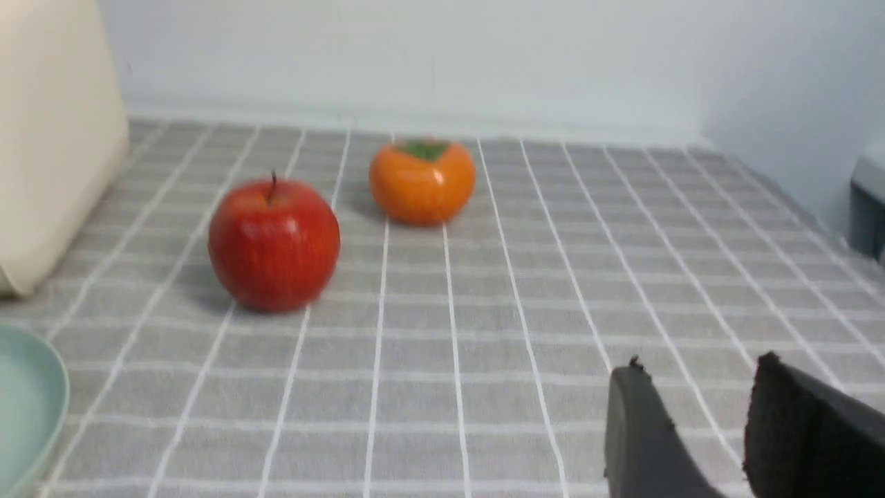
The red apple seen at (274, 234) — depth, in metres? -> 0.373 m.
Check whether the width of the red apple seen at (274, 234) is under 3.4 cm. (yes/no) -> No.
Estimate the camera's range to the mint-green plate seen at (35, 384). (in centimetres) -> 33.0 cm.
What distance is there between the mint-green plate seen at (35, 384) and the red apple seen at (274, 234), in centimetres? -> 14.5 cm.
